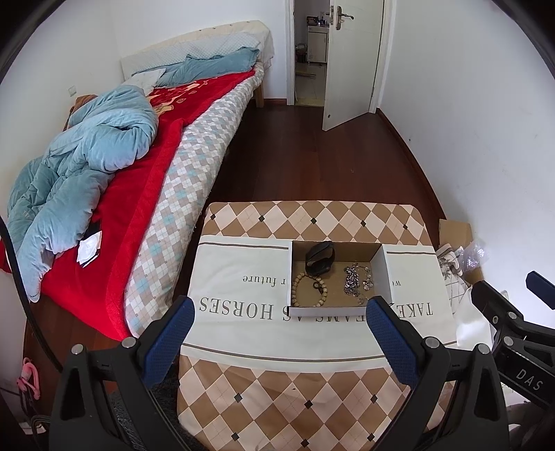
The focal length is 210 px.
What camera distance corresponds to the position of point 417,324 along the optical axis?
0.34 m

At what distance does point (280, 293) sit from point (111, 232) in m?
0.44

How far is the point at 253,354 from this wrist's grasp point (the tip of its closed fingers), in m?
0.27

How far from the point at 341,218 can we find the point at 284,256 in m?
0.17

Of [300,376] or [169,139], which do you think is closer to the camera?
[300,376]

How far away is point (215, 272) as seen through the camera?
42.5 cm

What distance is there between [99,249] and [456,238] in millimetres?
1272

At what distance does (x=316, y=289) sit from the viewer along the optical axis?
0.40 meters

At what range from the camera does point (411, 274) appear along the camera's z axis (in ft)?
1.33

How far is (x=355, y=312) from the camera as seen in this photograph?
0.34 m

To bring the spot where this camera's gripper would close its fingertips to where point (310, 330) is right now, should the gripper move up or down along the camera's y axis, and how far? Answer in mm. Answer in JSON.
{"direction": "down", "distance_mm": 137}

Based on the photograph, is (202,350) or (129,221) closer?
(202,350)

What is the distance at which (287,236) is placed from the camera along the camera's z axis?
47.0 centimetres

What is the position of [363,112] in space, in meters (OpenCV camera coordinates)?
(0.858, -1.248, 1.779)

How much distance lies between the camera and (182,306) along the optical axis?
97mm

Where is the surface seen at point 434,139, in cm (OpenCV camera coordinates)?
(99.4, -61.5, 99.4)

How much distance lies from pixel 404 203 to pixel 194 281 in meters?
1.22

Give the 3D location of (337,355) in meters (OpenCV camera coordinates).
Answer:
(0.104, 0.214, 0.326)

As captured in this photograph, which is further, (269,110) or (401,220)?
(269,110)

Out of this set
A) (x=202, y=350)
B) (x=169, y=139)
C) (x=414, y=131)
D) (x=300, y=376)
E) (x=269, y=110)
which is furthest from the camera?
(x=269, y=110)

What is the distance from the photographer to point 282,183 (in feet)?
3.97

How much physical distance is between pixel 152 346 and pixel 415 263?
20.11 inches

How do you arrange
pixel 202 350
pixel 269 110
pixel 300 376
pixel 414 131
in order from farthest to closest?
pixel 269 110, pixel 414 131, pixel 202 350, pixel 300 376

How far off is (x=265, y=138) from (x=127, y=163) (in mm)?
1165

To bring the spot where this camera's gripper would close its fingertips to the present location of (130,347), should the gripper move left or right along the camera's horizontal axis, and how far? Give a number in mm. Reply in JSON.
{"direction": "left", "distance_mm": 59}

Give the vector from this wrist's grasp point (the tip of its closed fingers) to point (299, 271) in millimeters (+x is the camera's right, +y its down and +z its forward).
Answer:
(42, 38, 290)

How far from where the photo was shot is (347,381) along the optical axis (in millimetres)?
296
